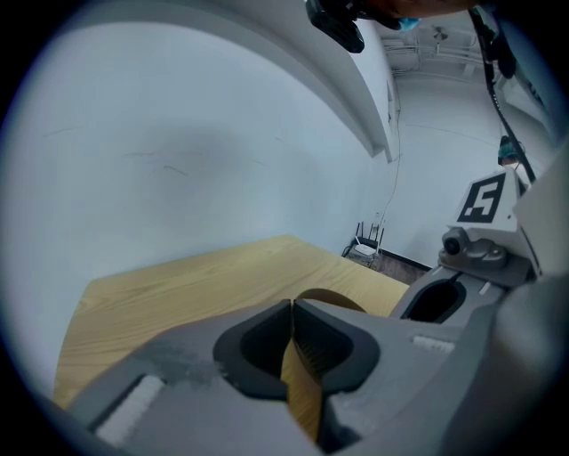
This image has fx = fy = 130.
Can you tell me which is farther away, the white wall at <178, 160> or the surface at <268, 111>?
I'd go with the surface at <268, 111>.
The white wall at <178, 160> to the surface at <268, 111>, how far?
The distance is about 264 millimeters.
Depth reading at the surface at <324, 259>?
About 337 millimeters.
Camera distance of the surface at <393, 266>?
1562 millimeters from the camera.
Am I right that the surface at <348, 284> is closer to the camera than the surface at <216, 313>, or not?
No
Which one is deeper in the image, the surface at <268, 129> or the surface at <269, 272>?
Looks like the surface at <268, 129>.
How distant is the surface at <393, 266> from the surface at <324, 259>?
Roughly 1901 millimeters in a straight line.
